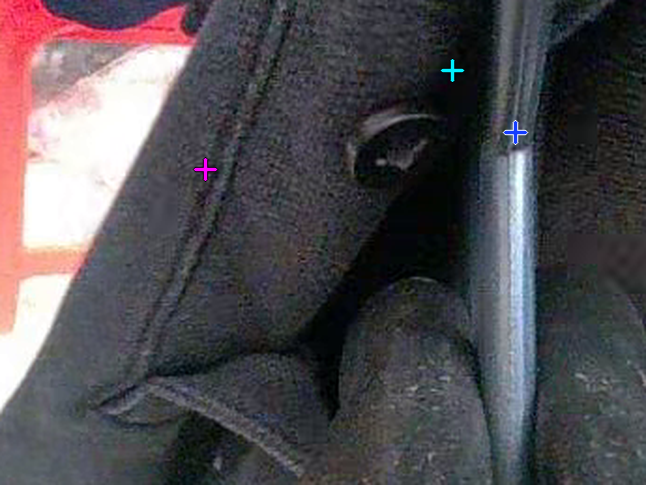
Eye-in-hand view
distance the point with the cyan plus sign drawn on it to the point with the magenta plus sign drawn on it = 1.1 inches
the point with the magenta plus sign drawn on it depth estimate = 3.3 inches
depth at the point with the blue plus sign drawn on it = 2.7 inches
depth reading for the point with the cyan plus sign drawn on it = 3.0 inches
